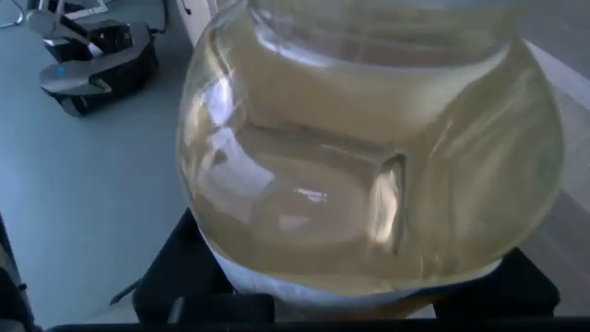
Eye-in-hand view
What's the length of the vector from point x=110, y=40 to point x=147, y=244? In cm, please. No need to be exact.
106 cm
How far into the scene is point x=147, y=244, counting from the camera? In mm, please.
1219 mm
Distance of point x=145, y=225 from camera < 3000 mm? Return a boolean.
true
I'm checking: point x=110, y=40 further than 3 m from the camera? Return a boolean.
false
